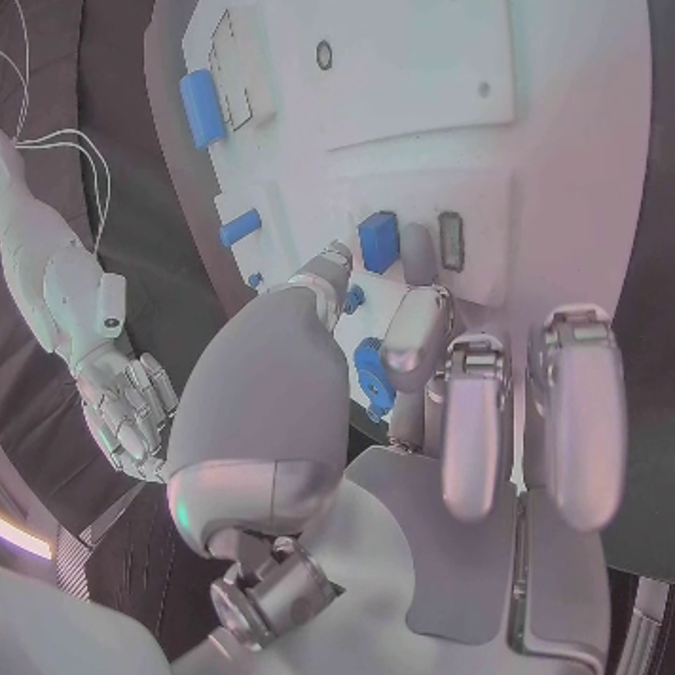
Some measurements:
- Is the spot at pixel [499, 291] in excess of 20 centimetres from the lens? Answer yes or no.
- No
- i need the depth for the spot at pixel [401, 57]
- 7.5 centimetres
- Between the spot at pixel [262, 139] and the spot at pixel [493, 258], how far is it?
- 18.5 centimetres
- Check which of the spot at pixel [493, 258] and the spot at pixel [262, 139] is farther from the camera.
- The spot at pixel [262, 139]
- For this image, determine the depth of the spot at pixel [249, 224].
- 21.3 centimetres
